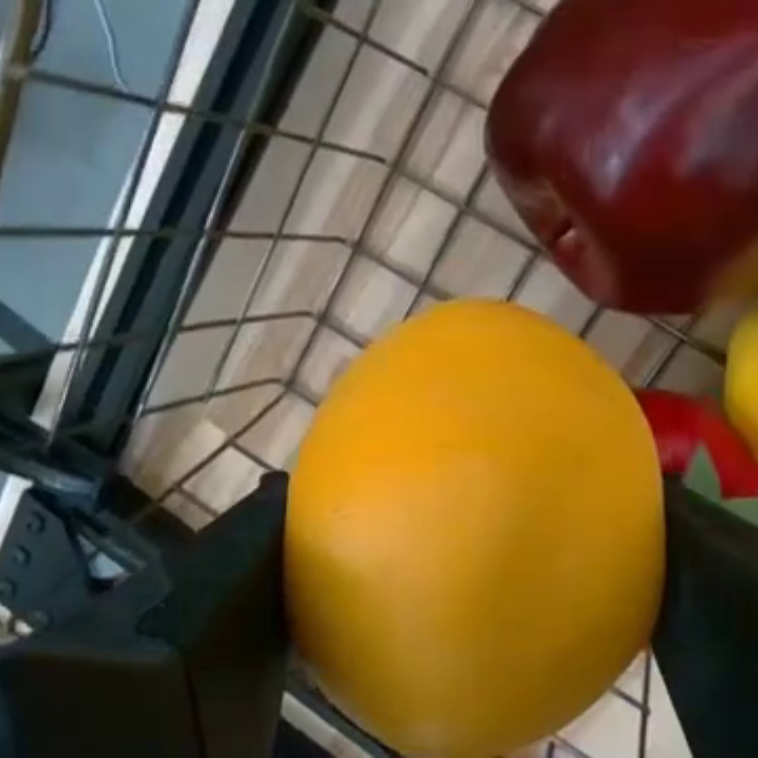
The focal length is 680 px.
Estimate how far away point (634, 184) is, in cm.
13.2
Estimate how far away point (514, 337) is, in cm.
9.1
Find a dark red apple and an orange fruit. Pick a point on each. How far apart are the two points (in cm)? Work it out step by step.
Dark red apple: at (687, 112), depth ≈ 12.8 cm
Orange fruit: at (472, 537), depth ≈ 7.6 cm
Difference across the image ≈ 8.2 cm
Depth difference = 12.8 - 7.6 = 5.2 cm
Distance = √(difference across the image² + depth difference²) = √(8.2² + 5.2²) = 9.7 cm
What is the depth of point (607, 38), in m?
0.132
